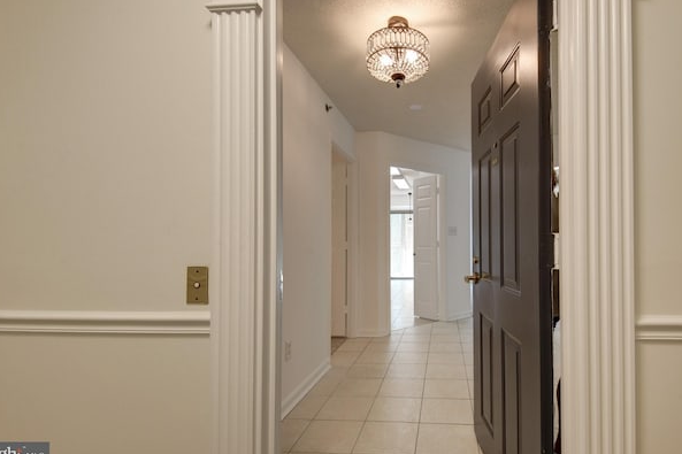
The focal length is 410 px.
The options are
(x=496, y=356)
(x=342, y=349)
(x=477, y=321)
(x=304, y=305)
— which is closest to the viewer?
(x=496, y=356)

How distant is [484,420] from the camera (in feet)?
6.78

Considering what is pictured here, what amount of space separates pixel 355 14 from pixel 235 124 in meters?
1.64

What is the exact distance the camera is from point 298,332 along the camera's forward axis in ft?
10.1

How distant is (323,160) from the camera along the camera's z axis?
3.79m

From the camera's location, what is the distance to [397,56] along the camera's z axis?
2.37m

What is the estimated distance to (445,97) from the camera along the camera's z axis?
3.78 meters

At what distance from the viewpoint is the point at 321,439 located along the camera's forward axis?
2379mm

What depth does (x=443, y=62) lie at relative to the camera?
304 centimetres

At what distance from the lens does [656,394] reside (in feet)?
3.36

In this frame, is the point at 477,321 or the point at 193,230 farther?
the point at 477,321

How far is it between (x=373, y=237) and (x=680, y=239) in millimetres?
3982

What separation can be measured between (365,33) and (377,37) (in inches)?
11.2

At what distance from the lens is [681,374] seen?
1.02 m

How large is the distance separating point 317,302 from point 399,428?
1327mm

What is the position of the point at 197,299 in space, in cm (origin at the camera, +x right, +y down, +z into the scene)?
(-39, 20, 112)

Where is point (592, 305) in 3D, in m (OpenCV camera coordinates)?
(0.62, 0.19, 1.01)

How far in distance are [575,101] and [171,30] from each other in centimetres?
109

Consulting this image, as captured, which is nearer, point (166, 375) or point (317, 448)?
point (166, 375)

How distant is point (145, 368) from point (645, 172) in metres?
1.41

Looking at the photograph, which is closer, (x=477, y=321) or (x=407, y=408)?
(x=477, y=321)

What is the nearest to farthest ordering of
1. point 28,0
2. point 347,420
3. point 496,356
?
point 28,0 < point 496,356 < point 347,420

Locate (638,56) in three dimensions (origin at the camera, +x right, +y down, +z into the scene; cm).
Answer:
(74, -42, 103)
